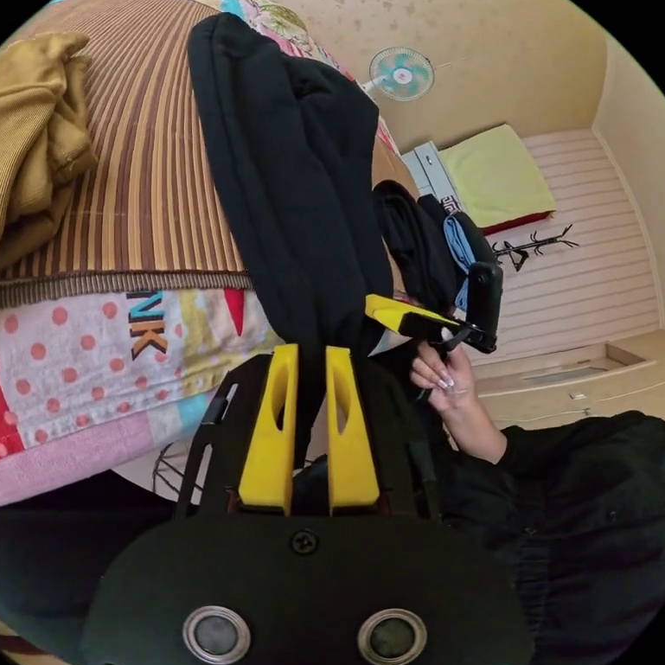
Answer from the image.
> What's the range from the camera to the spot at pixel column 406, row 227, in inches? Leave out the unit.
22
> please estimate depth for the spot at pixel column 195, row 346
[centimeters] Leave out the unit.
17
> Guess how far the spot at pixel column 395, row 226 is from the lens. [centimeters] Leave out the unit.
55
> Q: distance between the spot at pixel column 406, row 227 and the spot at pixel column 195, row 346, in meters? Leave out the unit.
0.54
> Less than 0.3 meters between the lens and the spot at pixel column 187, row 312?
Yes.
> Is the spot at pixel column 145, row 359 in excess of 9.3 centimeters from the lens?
Yes.
